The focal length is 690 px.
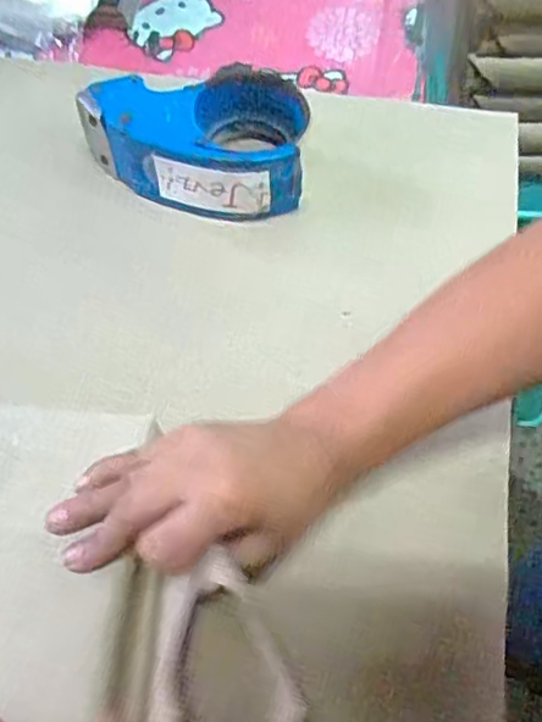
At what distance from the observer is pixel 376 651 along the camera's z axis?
14.03 inches

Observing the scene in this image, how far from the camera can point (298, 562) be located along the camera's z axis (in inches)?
14.80

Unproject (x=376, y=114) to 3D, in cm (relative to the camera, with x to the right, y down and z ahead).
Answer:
(8.2, -18.9, 54.4)

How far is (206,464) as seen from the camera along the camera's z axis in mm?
320

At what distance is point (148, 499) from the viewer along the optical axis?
31.9cm

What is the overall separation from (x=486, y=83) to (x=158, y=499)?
2.135ft

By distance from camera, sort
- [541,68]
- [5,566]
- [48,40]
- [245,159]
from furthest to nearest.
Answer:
[541,68], [48,40], [245,159], [5,566]

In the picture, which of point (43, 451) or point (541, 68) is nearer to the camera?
point (43, 451)

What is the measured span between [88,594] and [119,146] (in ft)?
0.985

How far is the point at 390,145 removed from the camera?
53.9 cm

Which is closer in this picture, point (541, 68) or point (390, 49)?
point (390, 49)

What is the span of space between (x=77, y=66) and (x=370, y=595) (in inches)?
18.45

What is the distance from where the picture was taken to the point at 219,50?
23.91 inches

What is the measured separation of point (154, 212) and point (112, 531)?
0.270 metres

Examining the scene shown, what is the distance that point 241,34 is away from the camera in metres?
0.616

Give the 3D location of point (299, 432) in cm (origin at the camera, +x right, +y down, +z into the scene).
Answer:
(1.5, 3.7, 34.9)

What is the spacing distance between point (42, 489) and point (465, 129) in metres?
0.402

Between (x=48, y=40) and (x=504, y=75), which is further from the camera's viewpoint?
(x=504, y=75)

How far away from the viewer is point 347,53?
596 mm

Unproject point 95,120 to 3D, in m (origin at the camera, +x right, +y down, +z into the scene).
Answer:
(-0.117, -0.161, 0.478)

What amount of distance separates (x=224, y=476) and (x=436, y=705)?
166mm

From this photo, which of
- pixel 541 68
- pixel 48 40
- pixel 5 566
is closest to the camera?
pixel 5 566

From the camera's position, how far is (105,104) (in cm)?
47.7
